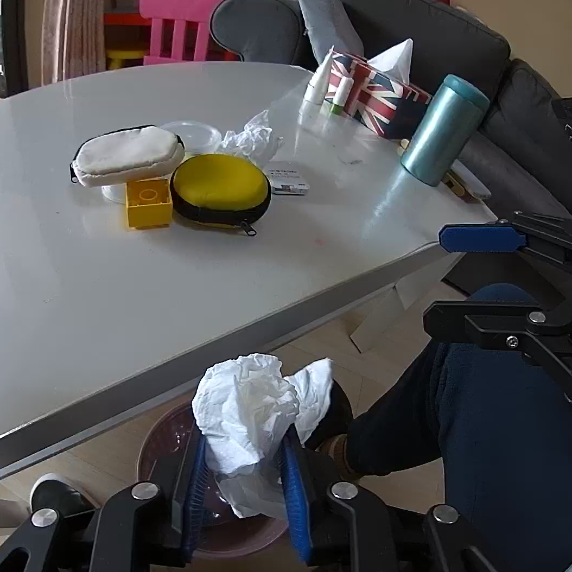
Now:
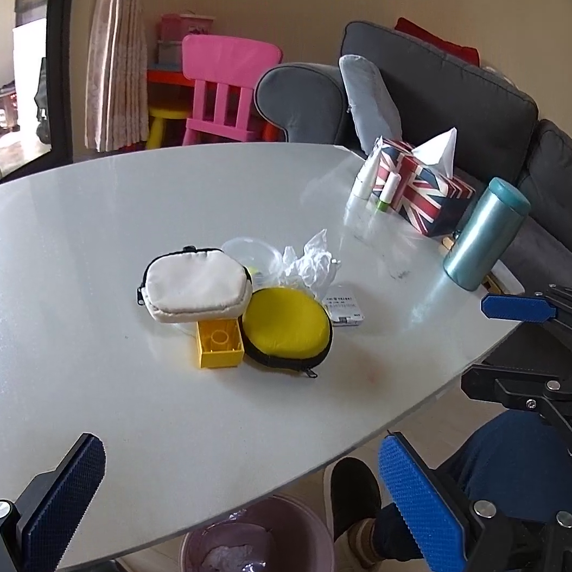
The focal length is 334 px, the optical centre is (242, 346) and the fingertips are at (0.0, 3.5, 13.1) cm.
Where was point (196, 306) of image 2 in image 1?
[123, 165]
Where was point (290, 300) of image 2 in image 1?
[224, 163]
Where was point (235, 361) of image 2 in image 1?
[165, 219]
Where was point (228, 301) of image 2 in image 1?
[155, 158]
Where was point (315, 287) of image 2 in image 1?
[253, 156]
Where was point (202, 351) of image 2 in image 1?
[128, 207]
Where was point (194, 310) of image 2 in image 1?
[121, 169]
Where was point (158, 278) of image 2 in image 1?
[90, 151]
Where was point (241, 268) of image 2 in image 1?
[172, 135]
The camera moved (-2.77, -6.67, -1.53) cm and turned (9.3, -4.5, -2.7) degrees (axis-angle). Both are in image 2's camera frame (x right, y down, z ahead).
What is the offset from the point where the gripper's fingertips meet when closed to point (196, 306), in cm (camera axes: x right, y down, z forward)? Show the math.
Same point in image 1: (123, 165)
Lens distortion: too large to triangulate
Depth by eye ≈ 23.6 cm
Right of the camera = (x - centre x) × depth / focal length = (196 - 242) × 23.6 / 334 = -3.3 cm
Down from the camera = (y - centre y) × depth / focal length = (306 - 346) × 23.6 / 334 = -2.8 cm
From the fingertips = (right, down, depth) - fingertips = (-3.3, -2.8, 23.6) - (0.0, 3.5, 13.1) = (-3.3, -6.3, 10.5) cm
Between the fingers? no
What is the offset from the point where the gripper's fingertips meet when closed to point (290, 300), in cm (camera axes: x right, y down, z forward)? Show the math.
Same point in image 1: (224, 163)
Lens distortion: too large to triangulate
Depth by eye ≈ 27.0 cm
Right of the camera = (x - centre x) × depth / focal length = (290 - 242) × 27.0 / 334 = 3.9 cm
Down from the camera = (y - centre y) × depth / focal length = (300 - 346) × 27.0 / 334 = -3.7 cm
From the fingertips = (right, down, depth) - fingertips = (3.9, -3.7, 27.0) - (0.0, 3.5, 13.1) = (3.9, -7.2, 13.9) cm
Between the fingers? no
